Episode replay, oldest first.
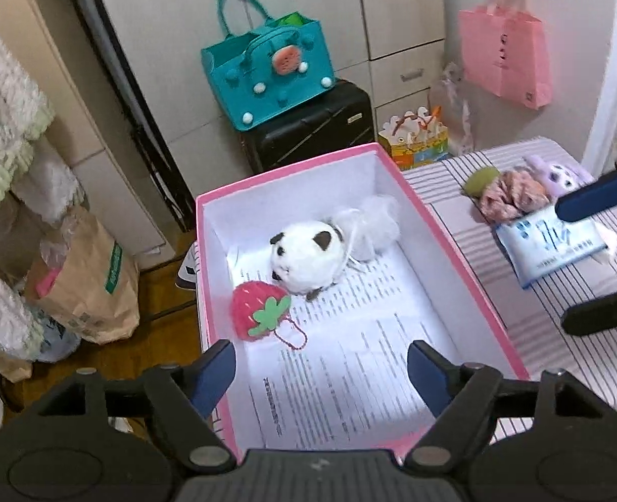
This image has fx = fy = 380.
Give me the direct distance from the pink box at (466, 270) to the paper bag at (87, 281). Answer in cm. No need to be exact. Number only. 96
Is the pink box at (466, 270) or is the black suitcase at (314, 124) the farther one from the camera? black suitcase
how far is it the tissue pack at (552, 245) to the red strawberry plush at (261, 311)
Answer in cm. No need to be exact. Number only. 33
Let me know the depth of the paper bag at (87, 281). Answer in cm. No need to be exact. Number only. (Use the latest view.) 90
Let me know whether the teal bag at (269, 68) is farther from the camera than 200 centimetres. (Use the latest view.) No.
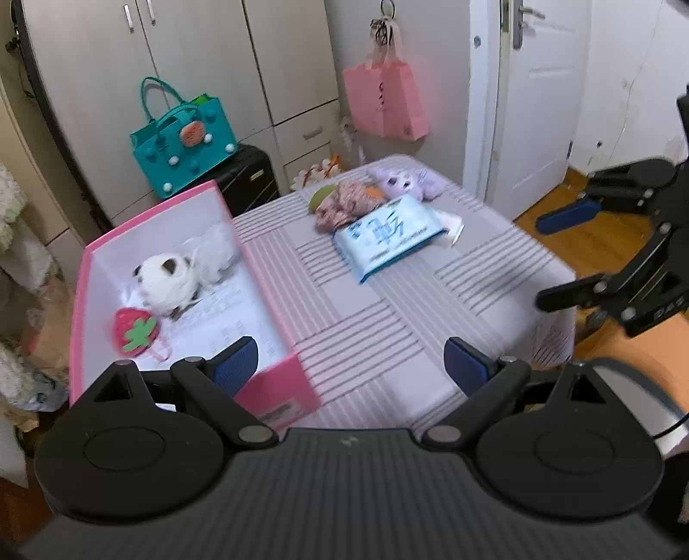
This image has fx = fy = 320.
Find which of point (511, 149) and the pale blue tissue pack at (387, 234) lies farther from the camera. point (511, 149)
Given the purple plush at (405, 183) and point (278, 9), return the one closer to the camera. purple plush at (405, 183)
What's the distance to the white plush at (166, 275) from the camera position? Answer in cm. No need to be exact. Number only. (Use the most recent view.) 33
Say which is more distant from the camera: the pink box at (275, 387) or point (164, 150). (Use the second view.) point (164, 150)
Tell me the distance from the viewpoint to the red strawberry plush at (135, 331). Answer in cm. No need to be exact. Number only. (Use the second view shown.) 32
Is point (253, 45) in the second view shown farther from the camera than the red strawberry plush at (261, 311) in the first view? Yes.
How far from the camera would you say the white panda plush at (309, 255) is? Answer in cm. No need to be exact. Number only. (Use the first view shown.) 37
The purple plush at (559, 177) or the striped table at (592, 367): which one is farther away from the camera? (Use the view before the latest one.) purple plush
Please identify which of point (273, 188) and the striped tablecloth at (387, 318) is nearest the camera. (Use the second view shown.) striped tablecloth at (387, 318)
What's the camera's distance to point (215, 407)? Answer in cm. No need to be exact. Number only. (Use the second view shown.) 7
